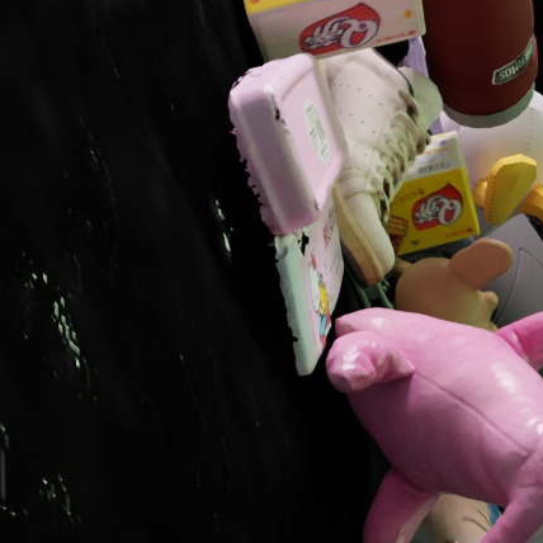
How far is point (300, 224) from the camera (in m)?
0.63
